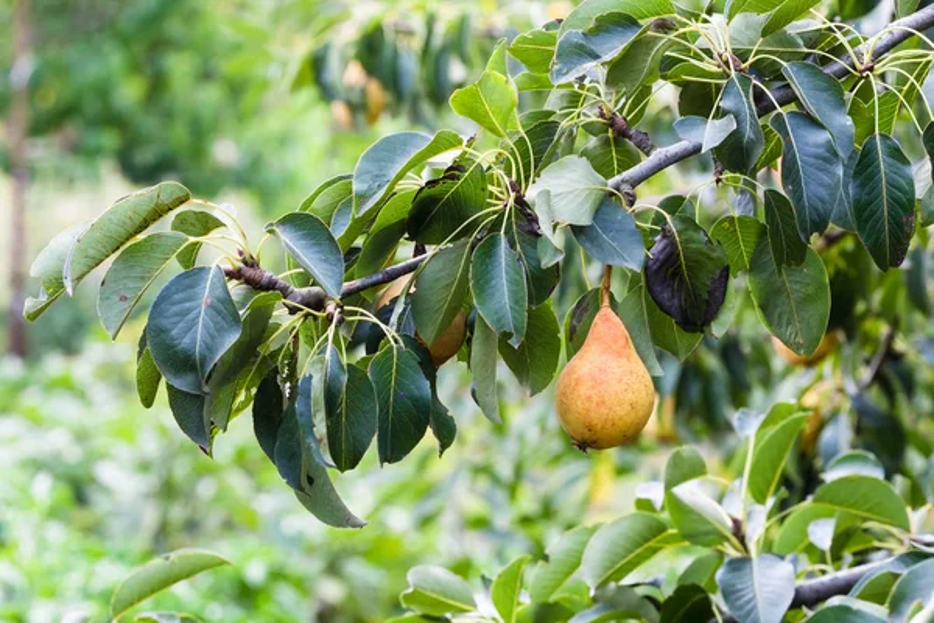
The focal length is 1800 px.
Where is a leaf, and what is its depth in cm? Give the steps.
Position in the image: (883, 200)
Edge pixels: (880, 134), (888, 268)
Span in the image = √((888 - 880)² + (268 - 134)²) = 134 px
Actual span ≈ 8.0 cm
Distance from the camera = focal length × actual span / span in the image = 1800 × 8.0 / 134 = 107.5 cm
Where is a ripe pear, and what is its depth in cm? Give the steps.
Position in the image: (604, 388)
Edge pixels: (600, 449), (609, 306)
Span in the image = √((609 - 600)² + (449 - 306)²) = 143 px
Actual span ≈ 8.7 cm
Distance from the camera = focal length × actual span / span in the image = 1800 × 8.7 / 143 = 109.5 cm
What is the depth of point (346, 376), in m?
1.05
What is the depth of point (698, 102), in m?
1.17
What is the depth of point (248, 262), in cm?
107.3
